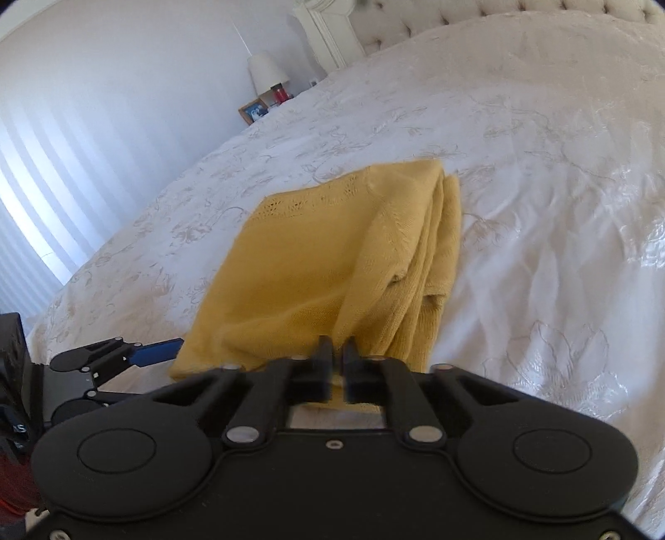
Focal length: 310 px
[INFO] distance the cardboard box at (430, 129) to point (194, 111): Not in the image
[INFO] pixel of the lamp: (266, 72)
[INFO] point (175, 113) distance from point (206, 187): 112.5cm
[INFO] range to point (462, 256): 20.3cm
